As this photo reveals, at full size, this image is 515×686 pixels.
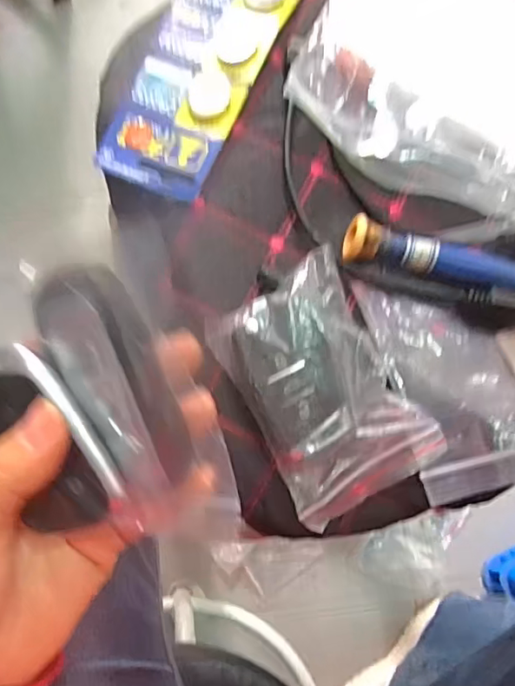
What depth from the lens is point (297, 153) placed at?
0.904ft

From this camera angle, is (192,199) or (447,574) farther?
(447,574)

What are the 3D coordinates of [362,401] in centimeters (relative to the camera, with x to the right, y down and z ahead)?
(4.3, 2.7, 22.8)

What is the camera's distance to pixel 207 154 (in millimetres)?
263

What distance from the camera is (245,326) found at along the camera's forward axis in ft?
0.739

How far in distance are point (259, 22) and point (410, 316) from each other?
15.4cm

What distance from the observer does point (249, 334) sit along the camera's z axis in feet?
0.736

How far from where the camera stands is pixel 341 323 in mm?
233

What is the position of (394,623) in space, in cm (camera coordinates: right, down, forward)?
(18.1, 37.2, 66.7)

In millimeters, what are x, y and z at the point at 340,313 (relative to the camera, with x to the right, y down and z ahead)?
(33, -9, 235)

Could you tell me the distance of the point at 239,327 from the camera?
0.225m

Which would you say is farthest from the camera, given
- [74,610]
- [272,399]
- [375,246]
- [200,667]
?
[200,667]

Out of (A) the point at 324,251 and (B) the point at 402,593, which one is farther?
(B) the point at 402,593

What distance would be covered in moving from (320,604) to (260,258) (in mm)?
553

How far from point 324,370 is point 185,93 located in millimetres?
149

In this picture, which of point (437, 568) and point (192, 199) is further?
point (437, 568)

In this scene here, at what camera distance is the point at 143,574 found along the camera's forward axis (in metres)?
0.276

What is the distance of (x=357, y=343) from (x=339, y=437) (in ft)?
0.131

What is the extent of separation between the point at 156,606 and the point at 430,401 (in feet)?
0.626

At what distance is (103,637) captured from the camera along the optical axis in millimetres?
242

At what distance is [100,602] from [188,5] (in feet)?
0.962

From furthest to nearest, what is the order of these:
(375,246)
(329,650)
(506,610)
(329,650), (506,610), (375,246)

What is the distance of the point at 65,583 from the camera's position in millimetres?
177
